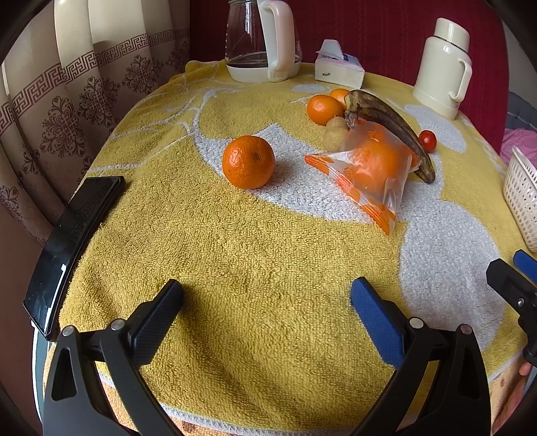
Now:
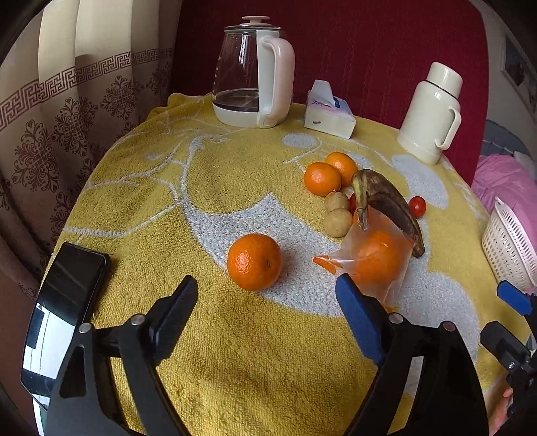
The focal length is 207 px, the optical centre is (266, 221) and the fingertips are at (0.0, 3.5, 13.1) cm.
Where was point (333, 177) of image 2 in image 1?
[334, 106]
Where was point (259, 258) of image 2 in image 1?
[249, 152]
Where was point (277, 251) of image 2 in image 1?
[268, 149]
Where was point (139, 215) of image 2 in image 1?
[155, 149]
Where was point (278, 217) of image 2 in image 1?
[280, 139]
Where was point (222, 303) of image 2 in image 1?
[216, 203]
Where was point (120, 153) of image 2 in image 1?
[141, 110]
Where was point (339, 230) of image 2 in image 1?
[337, 143]
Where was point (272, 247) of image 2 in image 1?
[263, 145]
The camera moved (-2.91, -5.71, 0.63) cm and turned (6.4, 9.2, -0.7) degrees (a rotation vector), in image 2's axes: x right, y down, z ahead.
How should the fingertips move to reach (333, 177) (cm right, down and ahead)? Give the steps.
Match in image 1: (334, 106)
Lens distortion: too large to triangulate
Estimated depth ≈ 20.9 cm
Right of the camera ≈ 7.2 cm
Down from the camera ≈ -4.6 cm
From the fingertips = (right, down, depth) − fingertips = (7.2, -4.6, 20.9) − (0.0, 3.5, 13.1) = (7.2, -8.1, 7.8) cm
Would the fingertips close on that exact spot? no
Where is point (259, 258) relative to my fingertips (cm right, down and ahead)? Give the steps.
Match in image 1: (249, 152)
Lens distortion: small
Corrected for the turn = (249, 152) rotated by (-6.4, -9.2, 0.7) degrees = (217, 175)
Shift in y = 175 − 258 = -83 px
Pixels from centre = 175 − 221 = -46 px
Depth = (focal length × move down − pixels from centre × move ahead) ÷ shift = (207 × (-5.71) − (-46) × 0.63) ÷ (-83) = (-1181.97 − (-28.98)) ÷ (-83) = -1152.99 ÷ (-83) = 13.9 cm
Right of the camera = (x − centre x) × depth ÷ focal length = (259 − 266) × 13.9 ÷ 207 = -0.5 cm
Down from the camera = (y − centre y) × depth ÷ focal length = (258 − 221) × 13.9 ÷ 207 = 2.5 cm
From the fingertips = (right, down, depth) − fingertips = (-0.5, 2.5, 13.9) − (0.0, 3.5, 13.1) = (-0.5, -1.0, 0.8) cm
Would the fingertips close on that exact spot? maybe
